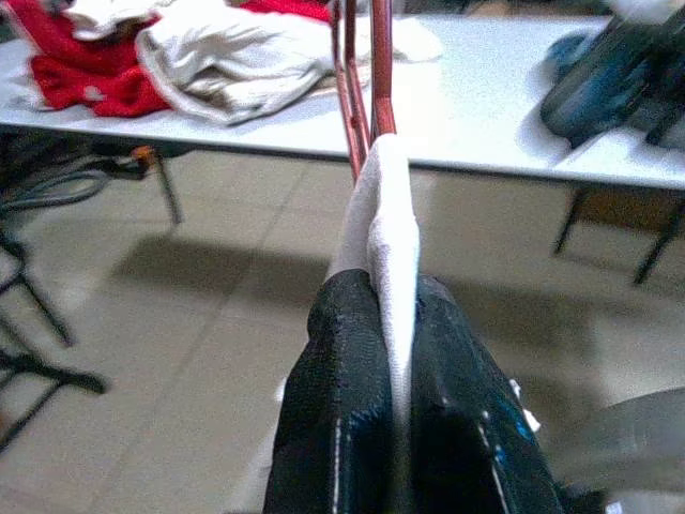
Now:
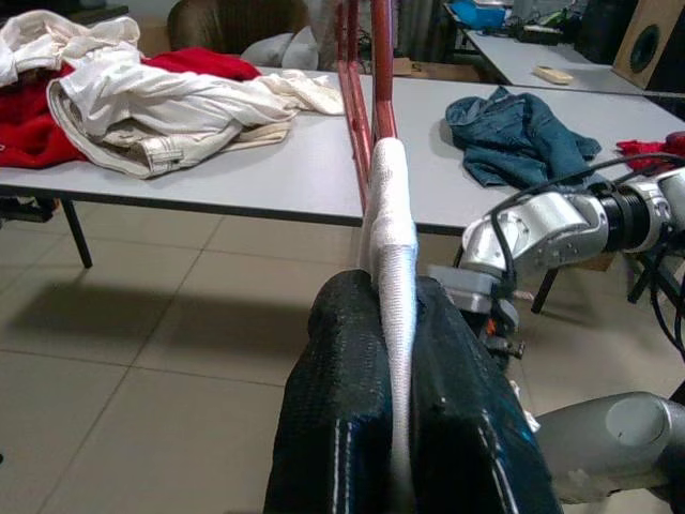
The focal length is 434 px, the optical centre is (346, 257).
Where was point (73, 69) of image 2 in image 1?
[162, 17]
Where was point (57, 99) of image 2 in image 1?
[148, 48]
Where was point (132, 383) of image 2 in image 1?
[217, 331]
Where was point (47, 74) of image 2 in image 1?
[140, 24]
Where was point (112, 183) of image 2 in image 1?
[198, 130]
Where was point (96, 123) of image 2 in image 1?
[182, 70]
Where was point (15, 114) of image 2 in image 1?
[112, 65]
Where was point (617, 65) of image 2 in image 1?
out of view
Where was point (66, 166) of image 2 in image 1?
[156, 115]
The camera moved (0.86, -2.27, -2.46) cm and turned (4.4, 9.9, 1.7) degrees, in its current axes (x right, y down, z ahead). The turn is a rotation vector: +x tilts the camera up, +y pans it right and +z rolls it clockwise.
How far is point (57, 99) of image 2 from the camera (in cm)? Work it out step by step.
Same point in image 1: (148, 48)
Lens distortion: small
Corrected for the turn = (148, 48) rotated by (-4.4, -9.9, -1.7) degrees = (51, 76)
Parallax in y = 76 - 99 = -23 px
Pixels from centre = 76 - 257 = -181 px
Depth = (focal length * move down - pixels from centre * move ahead) / parallax = (434 * (-2.27) - (-181) * (-2.46)) / (-23) = (-985.18 - 445.26) / (-23) = -1430.44 / (-23) = 62.2 cm
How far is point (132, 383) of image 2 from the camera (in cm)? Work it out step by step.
Same point in image 1: (217, 331)
Lens distortion: small
Corrected for the turn = (217, 331) rotated by (-4.4, -9.9, -1.7) degrees = (130, 378)
Parallax in y = 378 - 383 = -5 px, too small to triangulate
Depth ~ 112.7 cm
